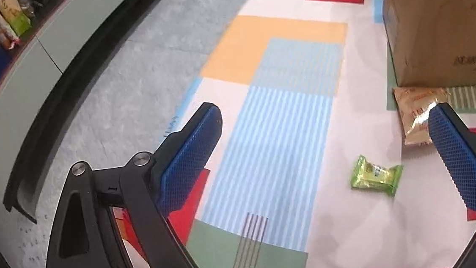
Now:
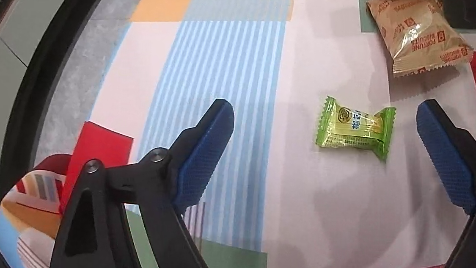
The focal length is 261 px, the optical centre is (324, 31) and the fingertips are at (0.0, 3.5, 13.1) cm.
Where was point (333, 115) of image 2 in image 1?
[363, 167]
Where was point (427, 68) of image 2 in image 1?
[427, 142]
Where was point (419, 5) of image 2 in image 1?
[429, 98]
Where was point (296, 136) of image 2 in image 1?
[336, 179]
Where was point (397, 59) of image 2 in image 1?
[408, 135]
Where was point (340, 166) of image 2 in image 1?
[364, 200]
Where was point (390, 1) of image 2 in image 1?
[409, 90]
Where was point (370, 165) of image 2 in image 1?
[384, 201]
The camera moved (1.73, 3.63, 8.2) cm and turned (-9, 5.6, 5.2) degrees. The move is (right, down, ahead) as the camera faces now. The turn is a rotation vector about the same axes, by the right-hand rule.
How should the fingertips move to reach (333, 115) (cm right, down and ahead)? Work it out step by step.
Same point in image 1: (363, 167)
Lens distortion: too large to triangulate
Depth ≈ 15.0 cm
Right of the camera ≈ 0.5 cm
Down from the camera ≈ 5.0 cm
From the fingertips = (right, down, depth) - fingertips = (0.5, 5.0, 15.0) - (0.0, 3.5, 13.1) = (0.5, 1.5, 1.9) cm
Is that point where the fingertips would close? no
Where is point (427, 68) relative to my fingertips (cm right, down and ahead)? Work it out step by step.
Same point in image 1: (427, 142)
Lens distortion: too large to triangulate
Depth ≈ 14.9 cm
Right of the camera ≈ 6.3 cm
Down from the camera ≈ 2.2 cm
From the fingertips = (right, down, depth) - fingertips = (6.3, 2.2, 14.9) - (0.0, 3.5, 13.1) = (6.3, -1.3, 1.8) cm
Is that point where the fingertips would close? no
